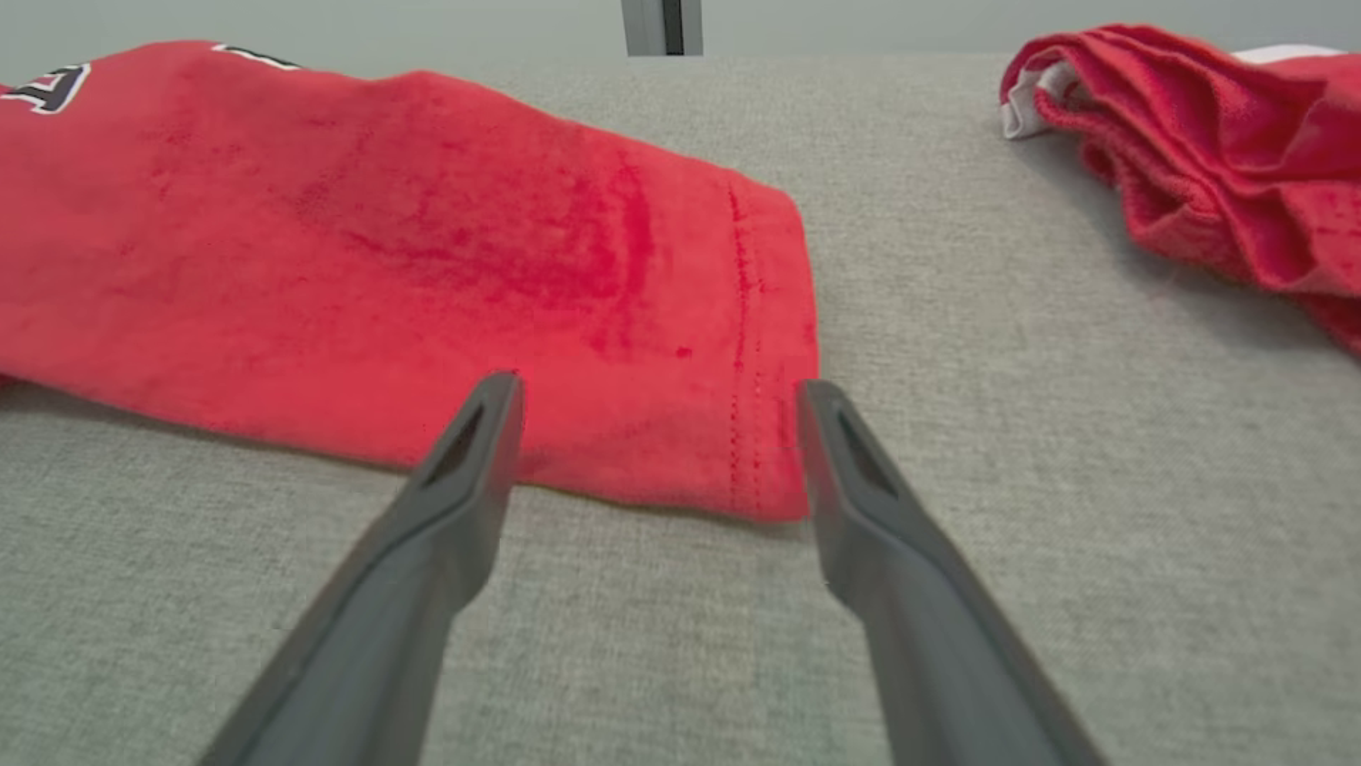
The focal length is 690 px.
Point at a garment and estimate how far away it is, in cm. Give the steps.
Pixel: (231, 241)
Opposite edges: (272, 442), (303, 70)
Size in pixels = √((303 − 272)² + (442 − 70)²) = 373 px
True size ≈ 9.2 cm
Depth = focal length × true size ÷ size in pixels = 690 × 9.2 ÷ 373 = 17.0 cm
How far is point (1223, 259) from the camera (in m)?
0.163
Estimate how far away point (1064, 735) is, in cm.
5.9
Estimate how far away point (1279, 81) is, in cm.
15.1
